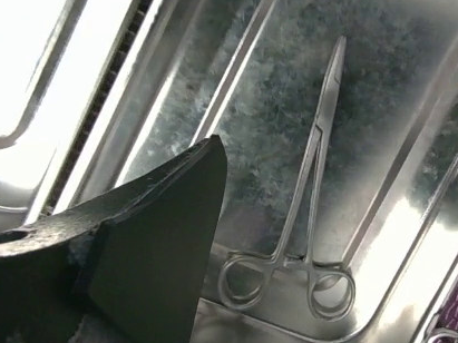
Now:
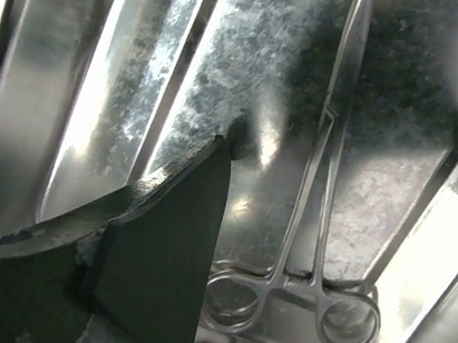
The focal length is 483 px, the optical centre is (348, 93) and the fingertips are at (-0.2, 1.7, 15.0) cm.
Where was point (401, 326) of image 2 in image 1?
[370, 297]
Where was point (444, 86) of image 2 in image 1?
[390, 111]
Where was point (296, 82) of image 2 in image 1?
[295, 110]
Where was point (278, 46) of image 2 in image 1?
[283, 86]
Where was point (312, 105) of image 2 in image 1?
[305, 125]
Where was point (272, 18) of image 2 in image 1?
[280, 68]
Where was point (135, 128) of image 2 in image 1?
[180, 147]
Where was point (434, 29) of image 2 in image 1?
[382, 74]
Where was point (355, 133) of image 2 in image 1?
[334, 144]
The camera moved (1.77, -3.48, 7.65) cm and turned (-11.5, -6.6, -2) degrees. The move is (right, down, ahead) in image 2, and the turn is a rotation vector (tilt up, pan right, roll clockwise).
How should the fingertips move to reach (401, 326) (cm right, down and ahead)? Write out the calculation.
In image 1: (370, 297)
Lens distortion: small
Without the rotation = (370, 297) rotated by (11.5, 6.6, 2) degrees = (418, 193)
Shift in y = 193 - 326 = -133 px
Pixels from centre = 193 - 93 = 100 px
Depth = (focal length * move down - pixels from centre * move ahead) / shift = (483 * (-3.48) - 100 * 7.65) / (-133) = (-1680.84 - 765) / (-133) = -2445.84 / (-133) = 18.4 cm
Right of the camera = (x - centre x) * depth / focal length = (401 - 348) * 18.4 / 483 = 2.0 cm
Down from the camera = (y - centre y) * depth / focal length = (326 - 93) * 18.4 / 483 = 8.9 cm
From the fingertips = (right, down, depth) - fingertips = (2.0, 8.9, 18.4) - (-0.2, 1.7, 15.0) = (2.2, 7.2, 3.4) cm
Is that point where the fingertips would close? no
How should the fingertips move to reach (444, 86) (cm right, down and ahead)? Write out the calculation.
In image 1: (390, 111)
Lens distortion: small
Without the rotation = (390, 111) rotated by (11.5, 6.6, 2) degrees = (449, 15)
Shift in y = 15 - 86 = -71 px
Pixels from centre = 15 - 93 = -78 px
Depth = (focal length * move down - pixels from centre * move ahead) / shift = (483 * (-3.48) - (-78) * 7.65) / (-71) = (-1680.84 - (-596.7)) / (-71) = -1084.14 / (-71) = 15.3 cm
Right of the camera = (x - centre x) * depth / focal length = (444 - 348) * 15.3 / 483 = 3.0 cm
Down from the camera = (y - centre y) * depth / focal length = (86 - 93) * 15.3 / 483 = -0.2 cm
From the fingertips = (right, down, depth) - fingertips = (3.0, -0.2, 15.3) - (-0.2, 1.7, 15.0) = (3.2, -1.9, 0.3) cm
Is that point where the fingertips would close? no
